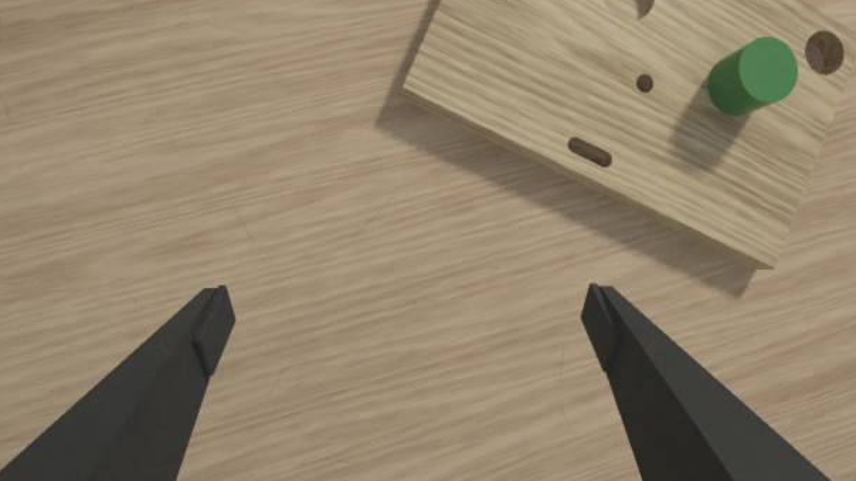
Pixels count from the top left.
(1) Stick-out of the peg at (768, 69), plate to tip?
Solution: Approx. 0.6 in.
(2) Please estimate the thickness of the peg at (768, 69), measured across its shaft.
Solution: Approx. 1.0 in.
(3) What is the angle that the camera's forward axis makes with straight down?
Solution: Approx. 10 degrees.
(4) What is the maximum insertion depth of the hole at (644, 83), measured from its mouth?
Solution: Approx. 0.3 in.
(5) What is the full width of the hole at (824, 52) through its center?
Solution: Approx. 0.7 in.
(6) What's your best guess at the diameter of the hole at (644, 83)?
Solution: Approx. 0.3 in.
